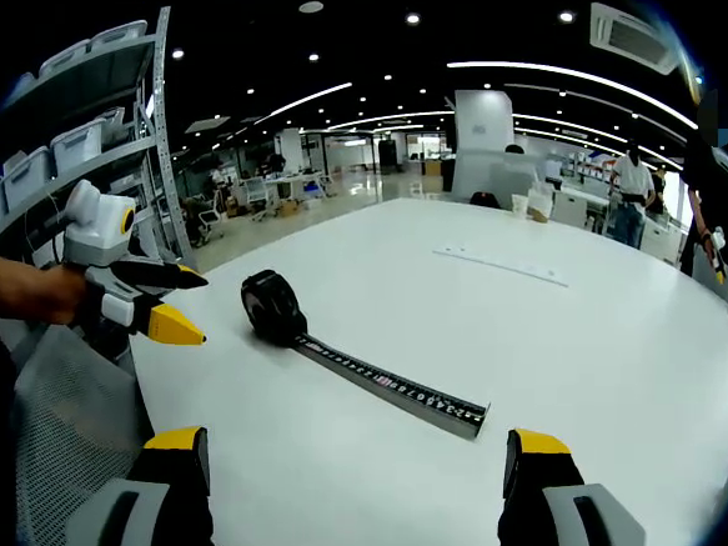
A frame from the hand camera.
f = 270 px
In this picture, how far from the camera is pixel (438, 386)?
9 inches
Guess how far pixel (317, 105) is from the lens.
190 inches
What is the Euclidean distance between pixel (438, 386) and pixel (309, 281)?
12 inches
What's the distance to pixel (508, 185) from the camera position?
40 inches
For this image, determine the depth of pixel (334, 364).
10 inches
Does the camera see pixel (430, 457) at a greater distance than pixel (309, 281)?
nope
From where this photo was taken, how far away is pixel (282, 499)?
5 inches
Next, the distance between pixel (282, 499) and pixel (334, 364).
6 inches
